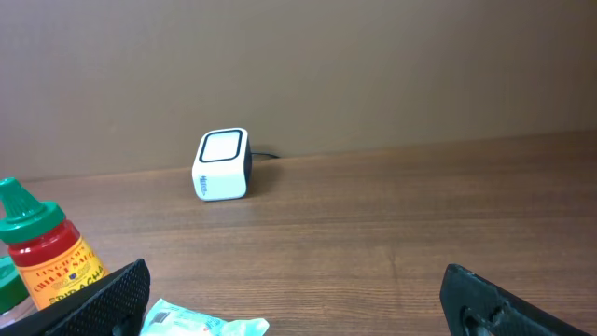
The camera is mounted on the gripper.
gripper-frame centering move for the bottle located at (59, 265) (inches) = 7.3 left, then 3.8 down
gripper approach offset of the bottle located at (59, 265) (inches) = 4.2
